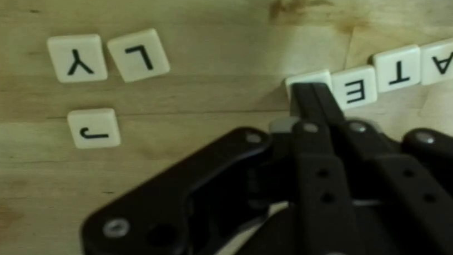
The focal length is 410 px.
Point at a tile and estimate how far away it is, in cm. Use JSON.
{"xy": [136, 49], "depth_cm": 15.3}
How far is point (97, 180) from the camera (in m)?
0.19
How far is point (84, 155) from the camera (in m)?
0.18
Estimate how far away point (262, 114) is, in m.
0.18
